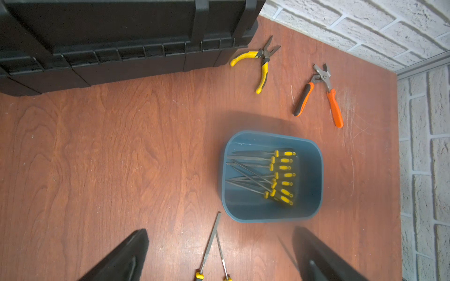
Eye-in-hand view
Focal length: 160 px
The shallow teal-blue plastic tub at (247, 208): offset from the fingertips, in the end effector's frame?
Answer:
Right 6 centimeters; down 18 centimeters; forward 19 centimeters
